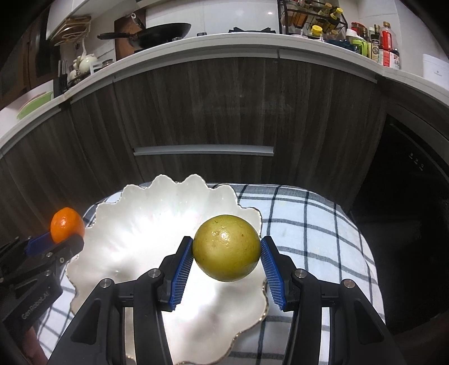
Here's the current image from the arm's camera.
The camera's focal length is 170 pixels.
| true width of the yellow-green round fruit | 43 millimeters |
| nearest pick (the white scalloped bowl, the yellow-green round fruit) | the yellow-green round fruit |
